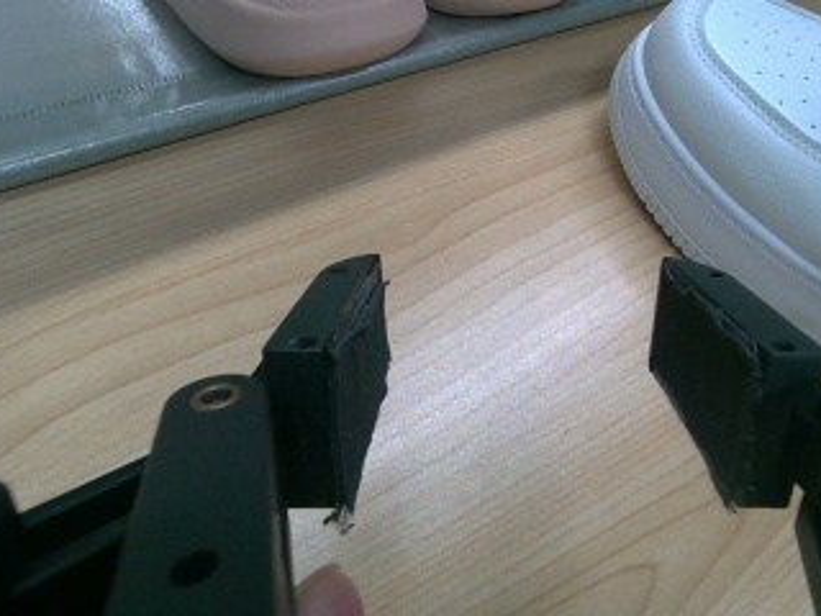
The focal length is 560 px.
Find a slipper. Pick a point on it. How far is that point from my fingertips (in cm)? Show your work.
Where the fingertips would meet: at (509, 284), depth ≈ 10.8 cm
Slipper: at (301, 32), depth ≈ 18.9 cm
Ahead = object depth − fingertip depth = 18.9 − 10.8 = 8.1 cm
Right of the fingertips ≈ -6.7 cm
Down from the fingertips ≈ -8.9 cm
Distance = √(ahead² + right² + down²) = √(8.1² + (-6.7)² + (-8.9)²) = 13.8 cm
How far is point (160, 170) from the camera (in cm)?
18.7
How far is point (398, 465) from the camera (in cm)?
15.2
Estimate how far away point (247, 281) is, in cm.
17.2
